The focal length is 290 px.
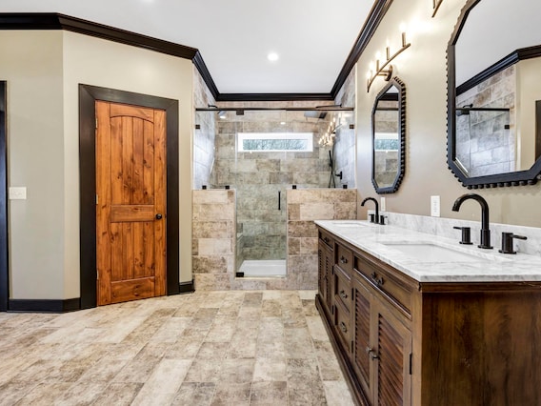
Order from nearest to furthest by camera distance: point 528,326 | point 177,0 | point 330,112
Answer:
1. point 528,326
2. point 177,0
3. point 330,112

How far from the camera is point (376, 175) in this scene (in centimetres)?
279

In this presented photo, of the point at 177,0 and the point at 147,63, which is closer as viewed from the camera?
the point at 177,0

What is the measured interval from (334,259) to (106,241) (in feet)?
7.94

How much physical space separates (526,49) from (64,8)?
357 centimetres

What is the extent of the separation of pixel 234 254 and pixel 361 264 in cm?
233

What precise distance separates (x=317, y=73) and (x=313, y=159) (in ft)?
4.56

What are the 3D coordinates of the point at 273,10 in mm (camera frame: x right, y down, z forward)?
(36, -1820, 2743)

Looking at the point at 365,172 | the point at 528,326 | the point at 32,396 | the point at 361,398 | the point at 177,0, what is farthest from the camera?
the point at 365,172

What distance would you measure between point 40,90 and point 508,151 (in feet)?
12.5

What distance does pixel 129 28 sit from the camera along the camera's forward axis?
10.2ft

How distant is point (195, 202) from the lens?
140 inches

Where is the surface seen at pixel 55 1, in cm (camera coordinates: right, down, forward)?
(-193, -182, 269)

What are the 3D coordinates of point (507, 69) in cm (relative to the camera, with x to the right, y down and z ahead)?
(102, -58, 122)

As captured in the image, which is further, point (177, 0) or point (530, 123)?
point (177, 0)

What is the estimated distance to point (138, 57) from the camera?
329 cm

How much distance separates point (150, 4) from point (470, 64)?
107 inches

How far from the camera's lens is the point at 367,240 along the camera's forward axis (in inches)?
60.7

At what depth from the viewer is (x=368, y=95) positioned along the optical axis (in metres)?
3.06

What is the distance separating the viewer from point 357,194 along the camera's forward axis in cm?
349

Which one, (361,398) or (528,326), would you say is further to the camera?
(361,398)

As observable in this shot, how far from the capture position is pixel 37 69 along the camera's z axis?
2.96 m

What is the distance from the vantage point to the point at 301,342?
223 centimetres
